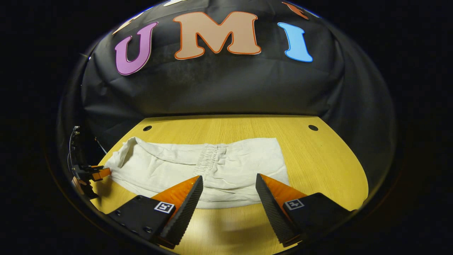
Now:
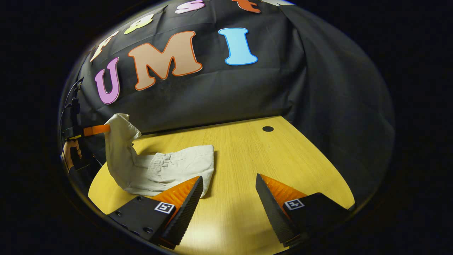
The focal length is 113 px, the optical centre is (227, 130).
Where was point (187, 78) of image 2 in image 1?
[241, 59]
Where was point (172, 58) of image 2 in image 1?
[231, 33]
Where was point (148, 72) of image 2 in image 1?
[196, 41]
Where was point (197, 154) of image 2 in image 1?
[265, 149]
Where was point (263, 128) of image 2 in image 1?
[309, 126]
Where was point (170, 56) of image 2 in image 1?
[228, 31]
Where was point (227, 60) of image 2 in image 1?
[286, 52]
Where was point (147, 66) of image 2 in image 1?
[197, 34]
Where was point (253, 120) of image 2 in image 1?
[296, 116]
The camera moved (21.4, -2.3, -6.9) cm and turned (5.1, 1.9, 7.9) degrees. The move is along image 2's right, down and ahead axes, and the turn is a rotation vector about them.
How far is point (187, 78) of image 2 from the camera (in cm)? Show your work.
Same point in image 1: (241, 59)
Lens distortion: too large to triangulate
Estimated depth ~ 49.9 cm
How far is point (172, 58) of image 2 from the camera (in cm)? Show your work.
Same point in image 1: (231, 33)
Lens distortion: too large to triangulate
Estimated depth ~ 40.9 cm
